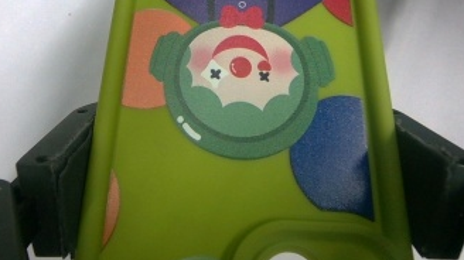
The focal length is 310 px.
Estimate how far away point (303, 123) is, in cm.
6.9
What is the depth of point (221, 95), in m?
0.071
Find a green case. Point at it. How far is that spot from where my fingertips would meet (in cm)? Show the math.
Where the fingertips would meet: pixel (233, 116), depth ~ 11.2 cm
Green case: pixel (245, 171), depth ~ 6.6 cm
Ahead = object depth - fingertip depth = 6.6 - 11.2 = -4.6 cm
Right of the fingertips ~ -0.2 cm
Down from the fingertips ~ 0.9 cm
Straight-line distance = sqrt(ahead**2 + right**2 + down**2) = sqrt((-4.6)**2 + (-0.2)**2 + 0.9**2) = 4.7 cm
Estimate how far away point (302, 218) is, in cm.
6.3
